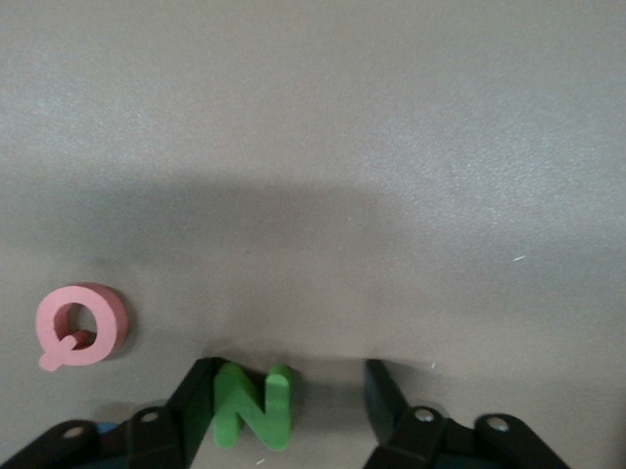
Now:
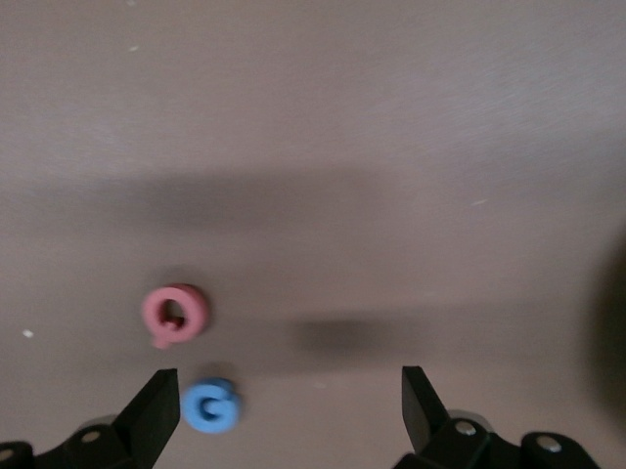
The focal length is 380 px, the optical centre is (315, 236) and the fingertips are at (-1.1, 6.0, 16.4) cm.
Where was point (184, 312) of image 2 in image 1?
[95, 326]
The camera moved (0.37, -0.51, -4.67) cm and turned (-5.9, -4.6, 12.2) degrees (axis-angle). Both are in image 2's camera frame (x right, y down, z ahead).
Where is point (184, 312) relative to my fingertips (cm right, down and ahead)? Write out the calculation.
In image 1: (95, 326)
Lens distortion: small
Corrected for the turn = (95, 326) rotated by (5.9, 4.6, -12.2) degrees = (157, 321)
Shift in x = 157 − 184 = -27 px
Pixels from centre = 157 − 315 = -158 px
Depth = (focal length × move right − pixels from centre × move ahead) ÷ shift = (380 × 0.37 − (-158) × (-4.67)) ÷ (-27) = (140.6 − 737.86) ÷ (-27) = -597.26 ÷ (-27) = 22.1 cm
Right of the camera = (x − centre x) × depth ÷ focal length = (184 − 315) × 22.1 ÷ 380 = -7.6 cm
Down from the camera = (y − centre y) × depth ÷ focal length = (312 − 236) × 22.1 ÷ 380 = 4.4 cm
Offset = (right, down, depth) − fingertips = (-7.6, 4.4, 22.1) − (-1.1, 6.0, 16.4) = (-6.5, -1.6, 5.7) cm
If I closed now, would that point be between the fingertips? no
